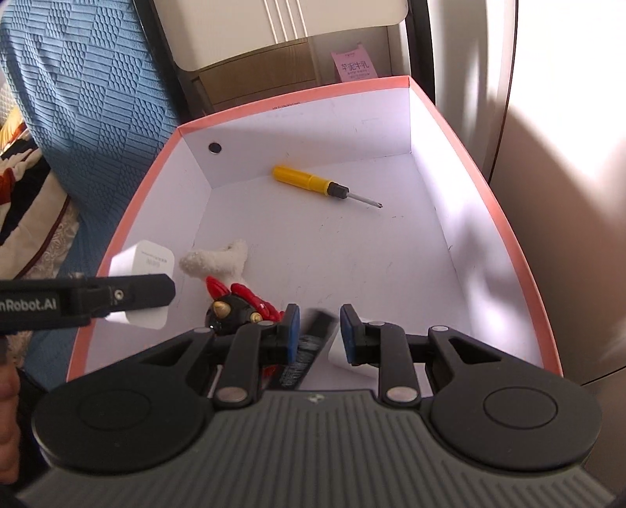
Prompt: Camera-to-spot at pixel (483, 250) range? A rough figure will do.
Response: 197 millimetres

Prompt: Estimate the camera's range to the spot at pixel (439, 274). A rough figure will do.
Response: 272 millimetres

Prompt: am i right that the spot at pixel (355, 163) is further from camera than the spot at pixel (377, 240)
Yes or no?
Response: yes

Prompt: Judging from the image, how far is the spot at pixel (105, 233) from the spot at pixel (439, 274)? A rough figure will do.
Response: 552 millimetres

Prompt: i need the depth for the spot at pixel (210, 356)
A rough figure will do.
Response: 81 millimetres

